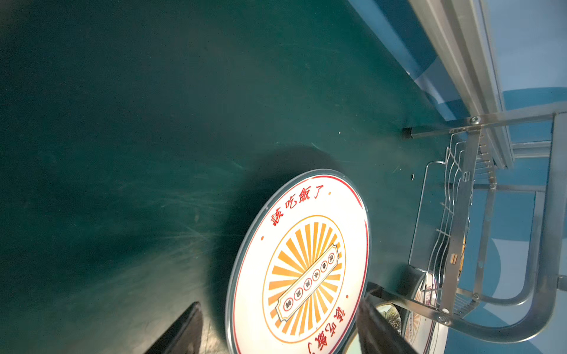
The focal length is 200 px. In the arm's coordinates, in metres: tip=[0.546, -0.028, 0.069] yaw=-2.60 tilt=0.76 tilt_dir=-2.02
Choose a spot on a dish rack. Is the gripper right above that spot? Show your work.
Dish rack: at (467, 166)
Going straight down, the gripper lands at: (237, 279)
Offset right in the picture ≈ 0.292 m
Offset up in the picture ≈ 0.074 m
Picture right, in the arm's axes = (cos(yaw), sin(yaw)) = (cos(-2.60), sin(-2.60)) = (-0.857, -0.516)
Picture up, in the arm's axes = (-sin(yaw), cos(yaw)) = (0.516, -0.857)
Move = offset right × picture right + offset up × picture up = 0.292 × (-0.857, -0.516) + 0.074 × (0.516, -0.857) = (-0.212, -0.214) m
New position = tip + move = (0.546, -0.028) + (-0.212, -0.214) = (0.334, -0.242) m
Distance to move = √((-0.212)² + (-0.214)²) = 0.301 m
Lined up (within 0.02 m)? 0.301 ≥ 0.02, so no
